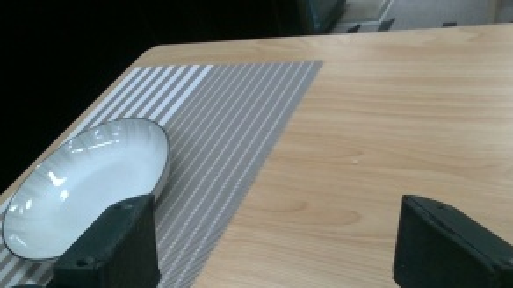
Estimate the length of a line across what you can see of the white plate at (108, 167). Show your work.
Physical span ~ 17.9 cm
Edges: (2, 235), (166, 137)
Span in pixels = sqrt((166 - 2)**2 + (235 - 137)**2) = 191 px
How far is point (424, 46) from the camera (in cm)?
37.3
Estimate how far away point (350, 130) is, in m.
0.33
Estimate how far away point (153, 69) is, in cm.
54.6
